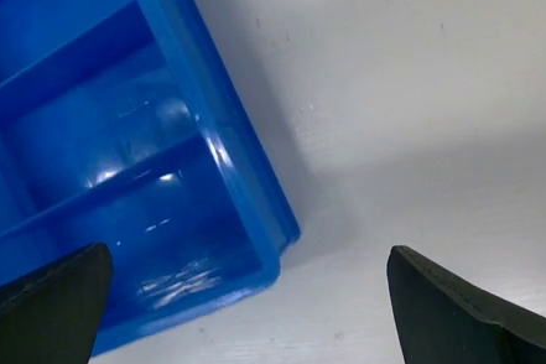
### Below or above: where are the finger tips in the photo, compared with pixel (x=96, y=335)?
Above

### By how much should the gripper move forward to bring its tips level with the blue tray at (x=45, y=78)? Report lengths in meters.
0.176 m

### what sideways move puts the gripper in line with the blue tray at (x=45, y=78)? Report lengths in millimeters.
Left: 139 mm

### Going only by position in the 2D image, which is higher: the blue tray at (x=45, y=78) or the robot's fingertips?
The blue tray at (x=45, y=78)

